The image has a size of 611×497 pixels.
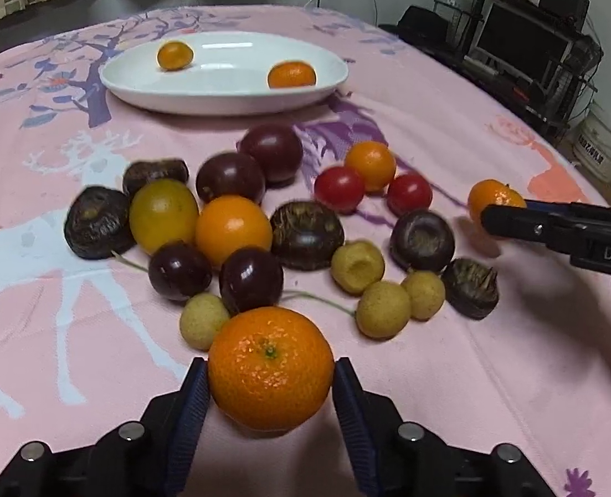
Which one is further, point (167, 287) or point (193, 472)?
point (167, 287)

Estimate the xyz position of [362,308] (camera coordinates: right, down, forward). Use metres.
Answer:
(0.026, 0.027, 0.151)

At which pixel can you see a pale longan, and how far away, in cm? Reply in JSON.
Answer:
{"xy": [203, 327], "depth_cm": 13.0}

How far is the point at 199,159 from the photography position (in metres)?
0.228

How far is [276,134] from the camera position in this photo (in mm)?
207

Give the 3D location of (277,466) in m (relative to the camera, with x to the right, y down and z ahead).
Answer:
(-0.009, 0.083, 0.111)

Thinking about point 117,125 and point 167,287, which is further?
point 117,125

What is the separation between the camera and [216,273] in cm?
16.4

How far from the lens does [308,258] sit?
6.71 inches

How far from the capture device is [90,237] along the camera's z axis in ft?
0.494

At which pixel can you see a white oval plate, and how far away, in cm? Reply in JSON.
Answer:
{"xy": [330, 85], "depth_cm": 27.0}

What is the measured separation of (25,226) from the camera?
6.45 inches

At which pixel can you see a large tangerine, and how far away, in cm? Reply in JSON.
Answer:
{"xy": [271, 368], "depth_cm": 10.4}

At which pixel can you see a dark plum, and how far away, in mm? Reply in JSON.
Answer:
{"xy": [251, 280], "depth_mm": 131}

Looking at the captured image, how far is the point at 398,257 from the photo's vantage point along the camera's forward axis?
0.187m

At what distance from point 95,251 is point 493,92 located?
3.874 ft

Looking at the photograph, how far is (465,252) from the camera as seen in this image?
0.212 m

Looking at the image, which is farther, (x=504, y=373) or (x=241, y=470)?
(x=504, y=373)

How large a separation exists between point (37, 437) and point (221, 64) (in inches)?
15.93

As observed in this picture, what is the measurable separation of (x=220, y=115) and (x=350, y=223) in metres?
0.151

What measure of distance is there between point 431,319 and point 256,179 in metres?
0.122
